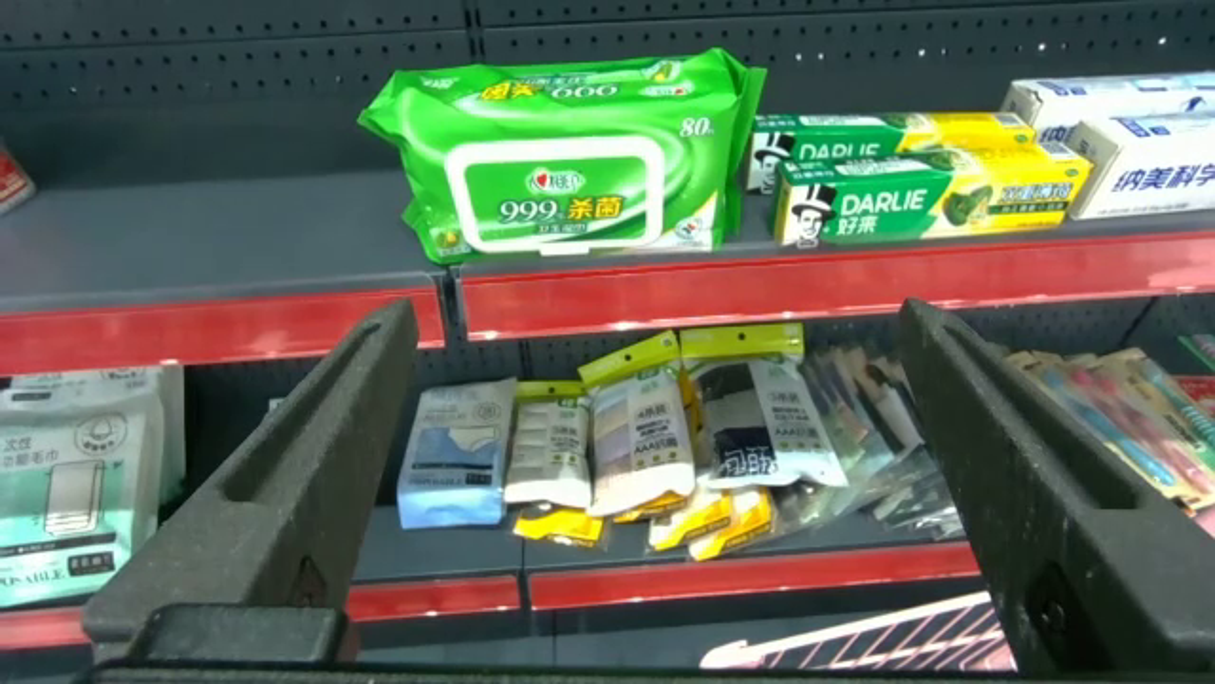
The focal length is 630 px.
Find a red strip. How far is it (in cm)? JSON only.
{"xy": [259, 329], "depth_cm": 38.4}
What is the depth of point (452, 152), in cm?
32.2
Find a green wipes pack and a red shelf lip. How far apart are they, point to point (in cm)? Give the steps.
Green wipes pack: at (572, 158), depth ≈ 32.4 cm
Red shelf lip: at (849, 284), depth ≈ 40.5 cm
Difference across the image ≈ 18.3 cm
Depth difference = 40.5 - 32.4 = 8.1 cm
Straight-line distance = sqrt(difference across the image^2 + depth difference^2) = sqrt(18.3^2 + 8.1^2) = 20.0 cm
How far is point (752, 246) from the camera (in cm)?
39.4
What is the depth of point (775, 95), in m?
0.586
